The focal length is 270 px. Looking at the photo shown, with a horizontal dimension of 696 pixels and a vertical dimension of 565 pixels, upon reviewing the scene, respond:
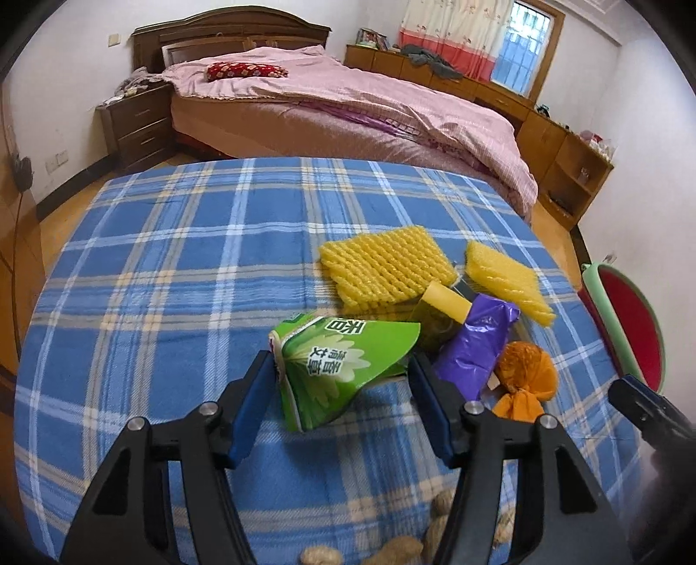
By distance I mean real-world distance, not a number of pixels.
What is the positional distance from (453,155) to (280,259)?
73.4 cm

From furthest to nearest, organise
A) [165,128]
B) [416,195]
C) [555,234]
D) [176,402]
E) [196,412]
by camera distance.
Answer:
[555,234] > [165,128] > [416,195] > [176,402] > [196,412]

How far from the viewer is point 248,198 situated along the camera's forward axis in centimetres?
22.6

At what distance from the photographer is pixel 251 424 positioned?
80mm

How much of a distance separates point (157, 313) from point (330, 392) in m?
0.12

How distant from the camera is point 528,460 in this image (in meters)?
0.05

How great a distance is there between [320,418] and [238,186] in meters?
0.23

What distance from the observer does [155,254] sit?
16.7cm

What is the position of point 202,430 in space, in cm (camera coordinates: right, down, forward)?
(-4.2, 4.2, 6.2)

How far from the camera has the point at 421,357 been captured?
0.353ft

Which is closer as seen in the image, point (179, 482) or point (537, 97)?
point (179, 482)

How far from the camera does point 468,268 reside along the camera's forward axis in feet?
0.60

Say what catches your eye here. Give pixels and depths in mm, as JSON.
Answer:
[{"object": "green snack packet", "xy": [344, 361], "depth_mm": 102}, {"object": "purple wrapper", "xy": [474, 343], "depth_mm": 132}, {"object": "blue plaid table", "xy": [174, 283], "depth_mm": 156}, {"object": "yellow-green packet", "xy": [440, 309], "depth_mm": 130}, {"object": "orange wrapper", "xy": [527, 378], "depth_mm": 135}, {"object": "bed", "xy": [348, 109], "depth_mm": 774}]

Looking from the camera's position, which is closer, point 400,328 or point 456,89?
point 400,328

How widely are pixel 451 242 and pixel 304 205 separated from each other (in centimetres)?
14.0

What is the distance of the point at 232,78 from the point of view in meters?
0.97

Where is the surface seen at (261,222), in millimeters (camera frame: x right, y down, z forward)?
(-68, -53, 206)

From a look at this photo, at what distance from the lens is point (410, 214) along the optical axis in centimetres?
25.2
